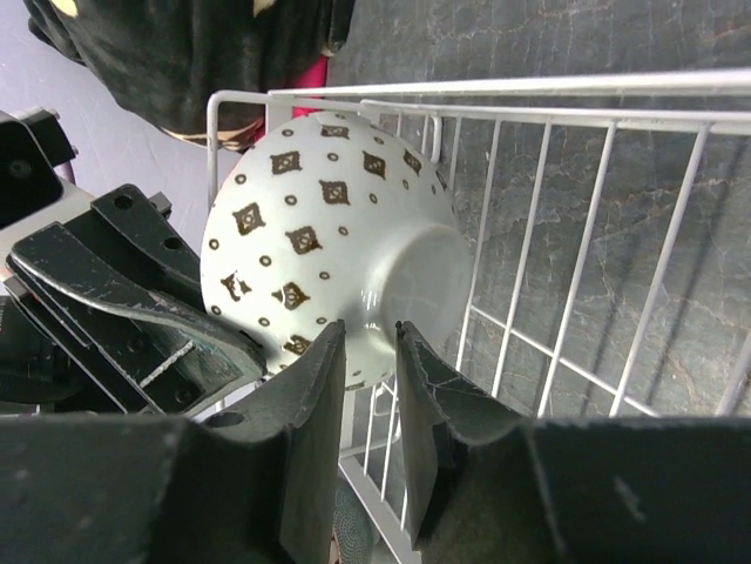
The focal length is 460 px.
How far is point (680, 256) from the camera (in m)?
0.169
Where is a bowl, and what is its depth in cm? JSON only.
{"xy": [332, 223], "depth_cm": 14.1}
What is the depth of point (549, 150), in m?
0.216
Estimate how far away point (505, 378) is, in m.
0.260
